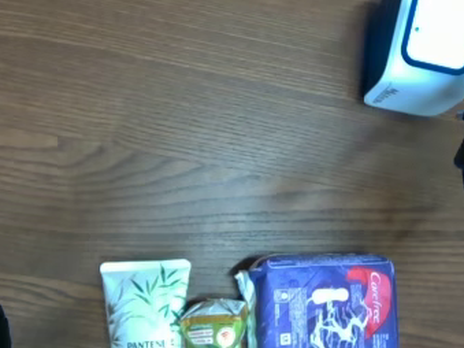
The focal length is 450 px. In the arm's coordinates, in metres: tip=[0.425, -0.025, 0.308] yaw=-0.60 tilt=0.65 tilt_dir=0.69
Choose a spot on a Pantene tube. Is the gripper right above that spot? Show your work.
Pantene tube: at (145, 285)
Spot straight below the gripper: (160, 263)
Gap right in the picture ≈ -0.012 m
Gap up in the picture ≈ -0.018 m
Picture right, in the arm's axes = (cos(yaw), sin(yaw)) = (cos(-0.60), sin(-0.60)) = (0.825, -0.565)
Picture up, in the arm's axes = (-sin(yaw), cos(yaw)) = (0.565, 0.825)
Move = gap right × picture right + gap up × picture up = -0.012 × (0.825, -0.565) + (-0.018) × (0.565, 0.825) = (-0.020, -0.008) m
Target = tip + move = (0.425, -0.025) + (-0.020, -0.008) = (0.405, -0.033) m
Distance to move = √((-0.020)² + (-0.008)²) = 0.022 m
Lined up (within 0.02 m)? 0.022 ≥ 0.02, so no
